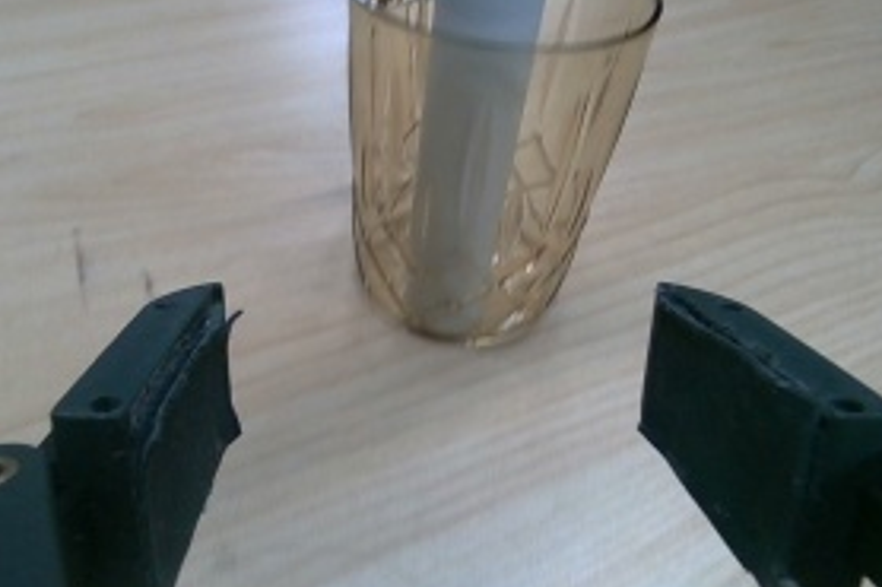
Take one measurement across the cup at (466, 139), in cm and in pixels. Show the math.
True size ≈ 6.9 cm
Endpoints: (352, 134), (612, 147)
Size in the image = √((612 - 352)² + (147 - 134)²) = 260 px
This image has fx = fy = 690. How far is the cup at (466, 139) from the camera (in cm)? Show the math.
Distance from the camera = focal length · true size / size in the image = 690 · 6.9 / 260 = 18.3 cm
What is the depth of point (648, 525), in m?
0.18
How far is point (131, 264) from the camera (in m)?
0.24
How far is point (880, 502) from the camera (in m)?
0.07
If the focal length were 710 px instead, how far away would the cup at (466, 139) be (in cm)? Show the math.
Distance from the camera = focal length · true size / size in the image = 710 · 6.9 / 260 = 18.8 cm
